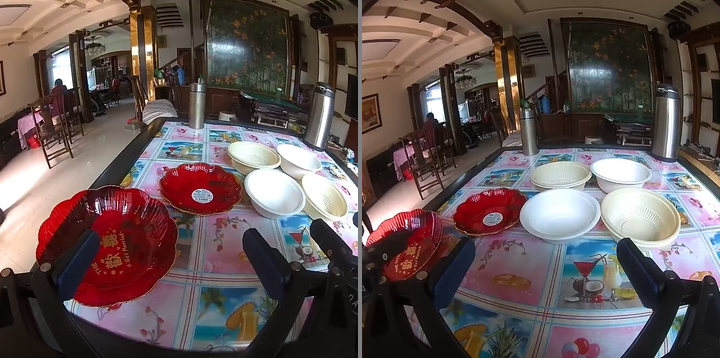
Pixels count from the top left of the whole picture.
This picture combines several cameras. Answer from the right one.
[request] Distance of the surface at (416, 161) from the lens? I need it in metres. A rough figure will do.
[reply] 2.01
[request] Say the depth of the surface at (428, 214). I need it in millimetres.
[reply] 294
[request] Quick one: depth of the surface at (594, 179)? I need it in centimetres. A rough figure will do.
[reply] 45
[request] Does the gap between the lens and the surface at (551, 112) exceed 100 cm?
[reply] yes
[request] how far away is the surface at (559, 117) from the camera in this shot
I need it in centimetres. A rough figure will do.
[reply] 313
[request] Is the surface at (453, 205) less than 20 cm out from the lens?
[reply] no
